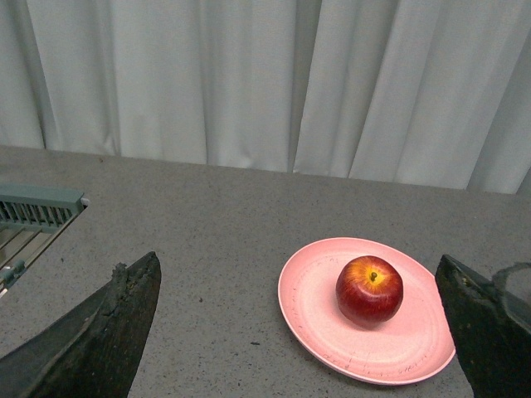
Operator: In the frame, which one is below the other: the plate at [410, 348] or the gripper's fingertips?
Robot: the plate at [410, 348]
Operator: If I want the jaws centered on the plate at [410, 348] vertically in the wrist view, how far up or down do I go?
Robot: down: 278 mm
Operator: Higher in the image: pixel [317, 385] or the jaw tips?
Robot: the jaw tips
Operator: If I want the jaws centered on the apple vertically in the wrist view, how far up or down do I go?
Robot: down: 207 mm
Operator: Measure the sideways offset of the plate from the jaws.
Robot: right: 163 mm
